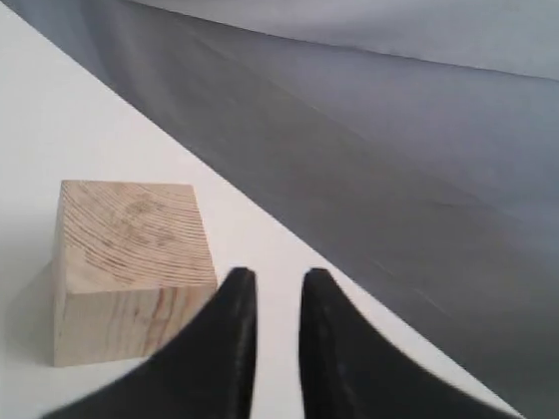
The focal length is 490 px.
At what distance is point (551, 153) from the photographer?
2.464ft

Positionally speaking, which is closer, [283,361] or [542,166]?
[283,361]

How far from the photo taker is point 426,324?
1.019 meters

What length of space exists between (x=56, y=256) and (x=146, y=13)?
824 millimetres

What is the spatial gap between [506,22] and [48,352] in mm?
695

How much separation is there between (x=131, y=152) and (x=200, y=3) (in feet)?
1.925

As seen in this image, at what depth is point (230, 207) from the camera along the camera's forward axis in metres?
0.436

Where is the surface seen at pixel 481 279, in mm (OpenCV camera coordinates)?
(368, 128, 913)

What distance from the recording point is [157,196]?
30.8 centimetres

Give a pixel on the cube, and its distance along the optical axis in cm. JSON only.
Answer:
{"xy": [126, 261], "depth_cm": 26.5}

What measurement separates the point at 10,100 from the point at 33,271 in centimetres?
18.0

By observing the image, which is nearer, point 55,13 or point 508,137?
point 508,137

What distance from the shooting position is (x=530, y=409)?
100.6 centimetres

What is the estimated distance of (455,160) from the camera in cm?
82.5

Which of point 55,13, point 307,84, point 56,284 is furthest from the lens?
point 55,13

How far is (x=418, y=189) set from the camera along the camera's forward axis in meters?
0.883

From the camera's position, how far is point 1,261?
322 millimetres

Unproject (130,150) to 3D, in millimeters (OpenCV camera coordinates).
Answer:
(-133, -53, 436)
